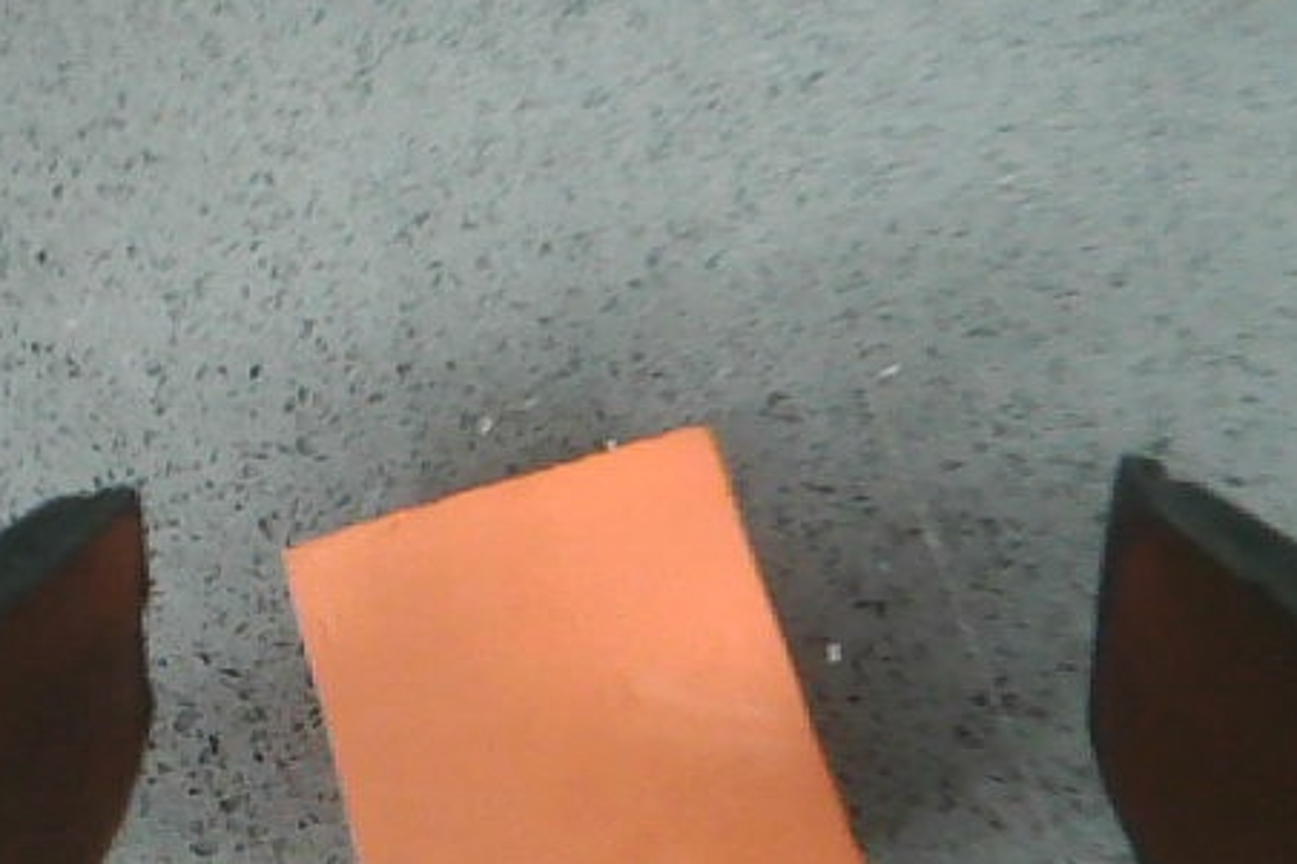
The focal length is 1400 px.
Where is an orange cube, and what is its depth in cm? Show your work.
Pixel: (595, 802)
Endpoints: (349, 801), (792, 672)
Size in the image = sqrt((792 - 349)**2 + (801 - 672)**2) = 461 px
True size ~ 5.7 cm
Distance from the camera = focal length * true size / size in the image = 1400 * 5.7 / 461 = 17.3 cm
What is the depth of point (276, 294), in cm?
26.1
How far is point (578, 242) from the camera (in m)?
0.271
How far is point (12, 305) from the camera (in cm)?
25.6
